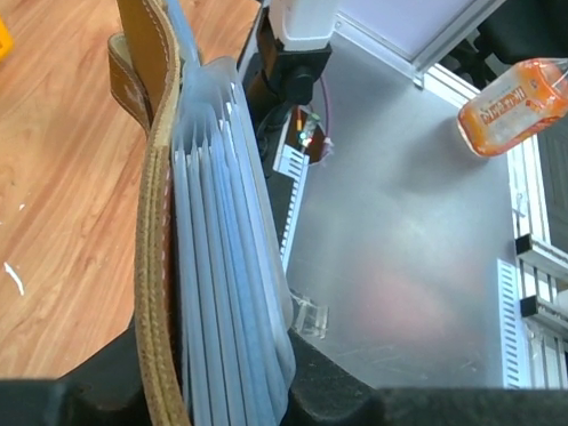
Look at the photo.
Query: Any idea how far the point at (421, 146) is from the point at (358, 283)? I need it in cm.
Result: That's roughly 30.3 cm.
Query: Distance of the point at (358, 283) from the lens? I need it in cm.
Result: It's 61.5 cm away.
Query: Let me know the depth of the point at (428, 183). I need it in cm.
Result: Maybe 77.9 cm.
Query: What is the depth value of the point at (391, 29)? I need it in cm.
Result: Around 87.5 cm.
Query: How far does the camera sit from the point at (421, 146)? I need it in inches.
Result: Approximately 32.0 in.
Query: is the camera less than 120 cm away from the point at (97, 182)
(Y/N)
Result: Y
